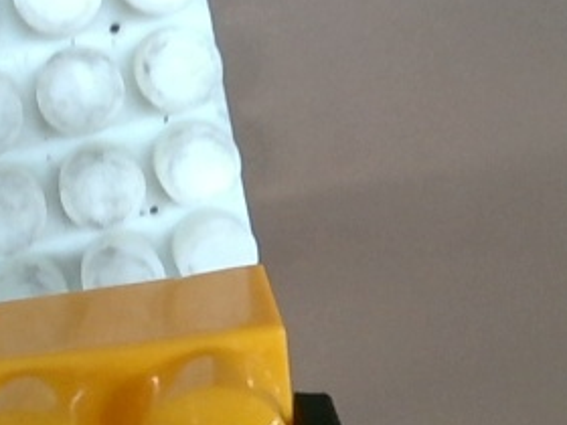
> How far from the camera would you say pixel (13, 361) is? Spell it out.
Fourteen centimetres
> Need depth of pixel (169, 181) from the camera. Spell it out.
Twenty-five centimetres
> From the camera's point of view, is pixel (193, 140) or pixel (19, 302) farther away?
Pixel (193, 140)
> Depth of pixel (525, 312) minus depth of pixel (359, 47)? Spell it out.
Five centimetres
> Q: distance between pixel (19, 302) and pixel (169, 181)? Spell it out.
Nine centimetres
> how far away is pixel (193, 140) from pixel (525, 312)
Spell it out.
Sixteen centimetres
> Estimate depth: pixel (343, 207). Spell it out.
Thirty centimetres
